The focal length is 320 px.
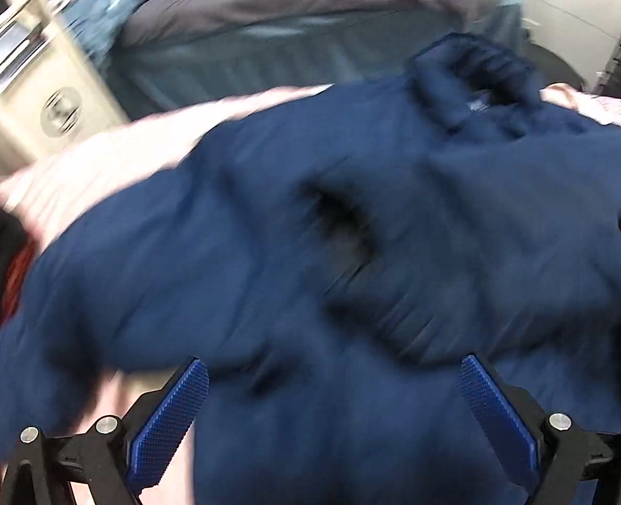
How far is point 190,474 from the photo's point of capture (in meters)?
0.18

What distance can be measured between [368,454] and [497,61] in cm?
38.3

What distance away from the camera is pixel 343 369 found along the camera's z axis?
0.624 ft

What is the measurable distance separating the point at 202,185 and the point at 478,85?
31.0 cm

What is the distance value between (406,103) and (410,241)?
186 millimetres

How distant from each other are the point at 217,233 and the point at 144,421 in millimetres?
165

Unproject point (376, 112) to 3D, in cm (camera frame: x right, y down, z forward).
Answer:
(6.3, -13.8, 29.2)

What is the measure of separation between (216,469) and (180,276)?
0.437 ft

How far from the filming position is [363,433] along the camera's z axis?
0.17 m

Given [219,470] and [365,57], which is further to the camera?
[365,57]

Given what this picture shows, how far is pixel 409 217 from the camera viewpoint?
188mm

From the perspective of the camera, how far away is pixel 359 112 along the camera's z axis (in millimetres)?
290

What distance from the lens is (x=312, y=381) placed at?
0.19m

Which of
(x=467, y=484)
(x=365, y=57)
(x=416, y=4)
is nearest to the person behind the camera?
(x=467, y=484)

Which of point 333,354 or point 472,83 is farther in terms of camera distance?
point 472,83

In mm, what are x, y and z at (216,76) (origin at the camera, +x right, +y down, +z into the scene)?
(-324, -589, 938)

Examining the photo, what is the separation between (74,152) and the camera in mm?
405

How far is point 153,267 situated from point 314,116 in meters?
0.19

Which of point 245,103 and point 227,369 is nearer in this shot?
point 227,369

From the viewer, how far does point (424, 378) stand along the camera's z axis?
0.603 feet

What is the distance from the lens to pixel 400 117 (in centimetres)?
28.9

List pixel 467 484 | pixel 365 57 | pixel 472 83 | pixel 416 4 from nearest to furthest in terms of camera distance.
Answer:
1. pixel 467 484
2. pixel 472 83
3. pixel 416 4
4. pixel 365 57

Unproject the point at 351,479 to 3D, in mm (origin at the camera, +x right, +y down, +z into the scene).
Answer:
(22, 138, 160)
